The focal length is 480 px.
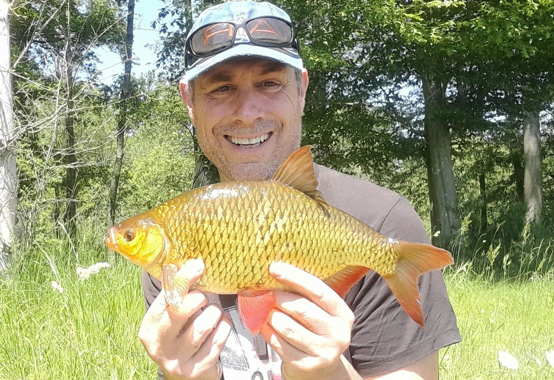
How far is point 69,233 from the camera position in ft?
14.1

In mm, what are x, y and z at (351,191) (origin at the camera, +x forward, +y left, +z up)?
(1774, -278, -6)

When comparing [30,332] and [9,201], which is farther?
[9,201]

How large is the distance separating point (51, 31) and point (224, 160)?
13.9 meters

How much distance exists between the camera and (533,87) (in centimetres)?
1013

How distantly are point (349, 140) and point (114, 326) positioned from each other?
9.26 metres

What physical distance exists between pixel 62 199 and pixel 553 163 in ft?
44.3

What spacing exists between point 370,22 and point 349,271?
8.71m

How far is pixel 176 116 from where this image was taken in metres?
15.1

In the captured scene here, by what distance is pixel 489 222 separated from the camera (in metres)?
11.6

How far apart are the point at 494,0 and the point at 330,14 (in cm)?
317

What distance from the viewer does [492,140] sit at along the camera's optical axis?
12120mm

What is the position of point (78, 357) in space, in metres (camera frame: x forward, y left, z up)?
(2.56, 1.06, -0.90)

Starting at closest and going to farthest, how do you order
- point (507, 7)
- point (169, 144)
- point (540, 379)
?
point (540, 379)
point (507, 7)
point (169, 144)

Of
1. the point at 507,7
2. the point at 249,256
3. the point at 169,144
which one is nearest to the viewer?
the point at 249,256

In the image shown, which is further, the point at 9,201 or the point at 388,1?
the point at 388,1

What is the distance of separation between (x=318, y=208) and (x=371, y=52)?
1039 centimetres

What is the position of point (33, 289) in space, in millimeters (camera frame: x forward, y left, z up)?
(3873, 1972, -806)

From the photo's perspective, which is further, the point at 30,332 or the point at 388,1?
the point at 388,1

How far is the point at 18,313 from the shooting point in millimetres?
3355

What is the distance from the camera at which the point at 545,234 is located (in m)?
9.10

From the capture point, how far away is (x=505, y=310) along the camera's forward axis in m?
4.38

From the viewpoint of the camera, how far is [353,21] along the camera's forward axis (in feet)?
31.4
